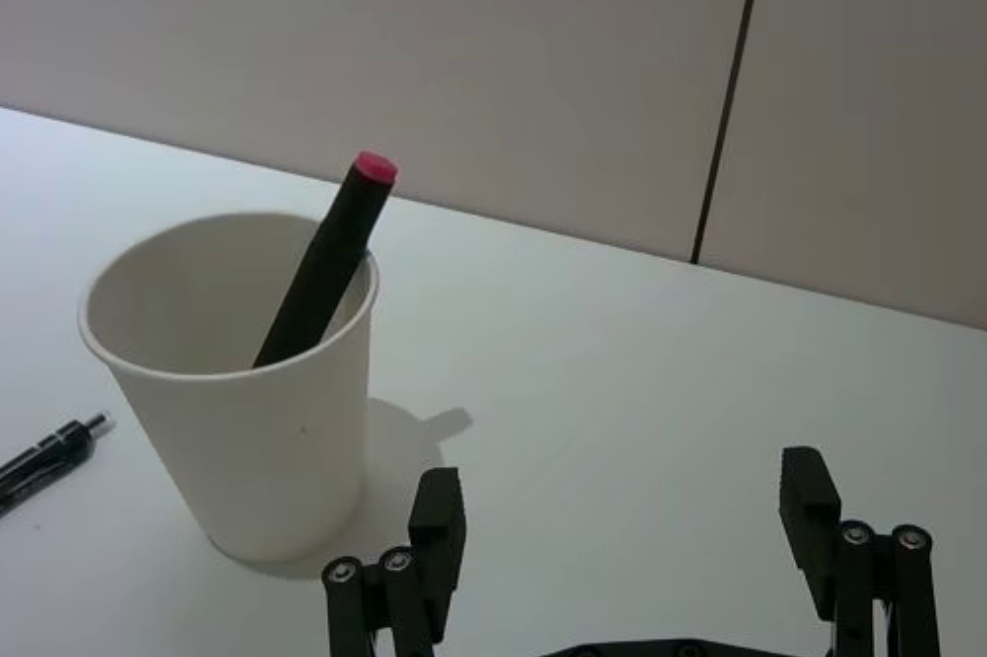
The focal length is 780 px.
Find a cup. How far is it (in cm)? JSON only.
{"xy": [255, 393], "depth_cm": 24.9}
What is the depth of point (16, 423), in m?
0.35
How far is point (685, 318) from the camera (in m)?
0.46
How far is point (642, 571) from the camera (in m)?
0.33
